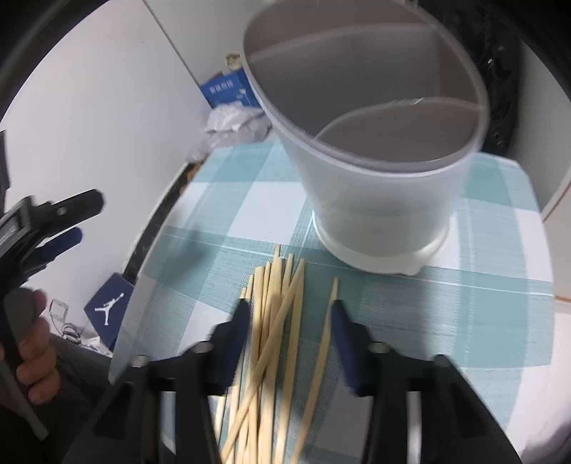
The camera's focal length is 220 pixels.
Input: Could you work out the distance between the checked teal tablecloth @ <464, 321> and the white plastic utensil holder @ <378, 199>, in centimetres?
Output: 9.6cm.
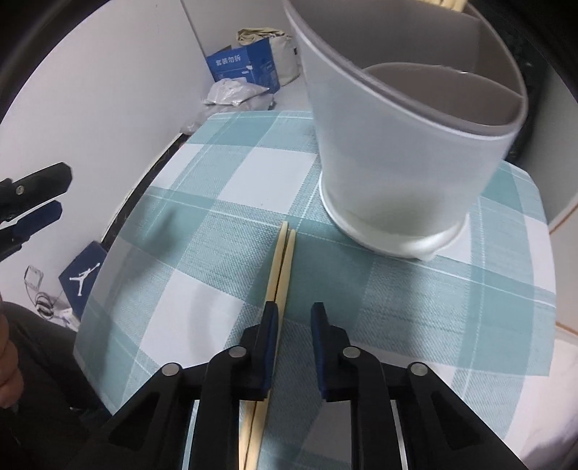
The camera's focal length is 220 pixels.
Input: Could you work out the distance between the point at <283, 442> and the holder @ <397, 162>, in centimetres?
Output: 15.4cm.
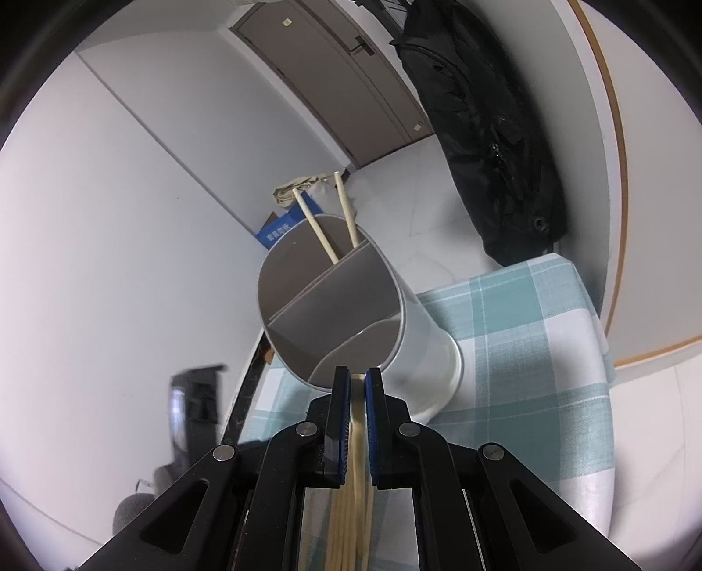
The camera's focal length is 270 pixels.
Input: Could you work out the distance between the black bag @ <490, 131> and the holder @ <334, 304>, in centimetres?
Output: 26.4cm.
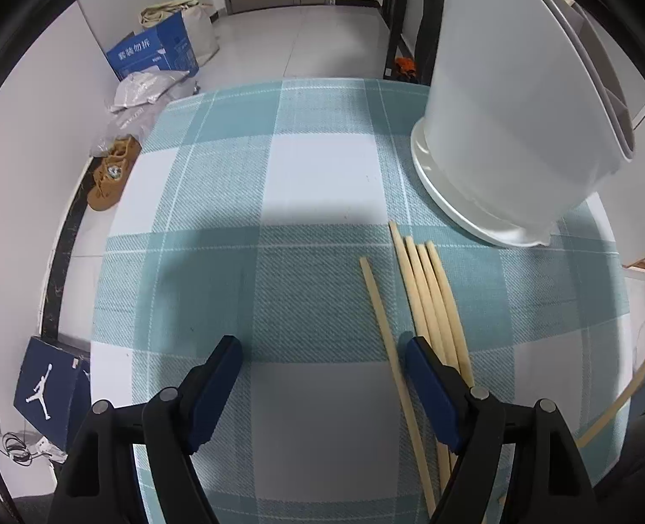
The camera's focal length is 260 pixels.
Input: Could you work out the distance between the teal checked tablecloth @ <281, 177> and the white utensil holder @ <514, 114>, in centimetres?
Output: 13.0cm.
